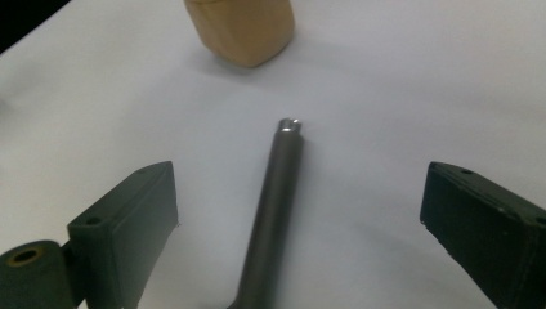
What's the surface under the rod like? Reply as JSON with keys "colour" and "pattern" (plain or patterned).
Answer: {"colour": "white", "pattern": "plain"}
How far would I have to move to get from pixel x=122, y=240 to the spot @ x=273, y=206 in a straight line?
Answer: approx. 9.8 centimeters
Work out which of pixel x=323, y=126 and pixel x=331, y=198 is closer to the camera.
Answer: pixel x=331, y=198
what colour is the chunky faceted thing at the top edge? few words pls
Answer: tan / light brown
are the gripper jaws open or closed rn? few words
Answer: open
What's the distance from my viewpoint to pixel x=63, y=152?
Answer: approx. 25.0 centimeters
What's the depth to the spot @ x=273, y=206?
Answer: approx. 15.4 centimeters
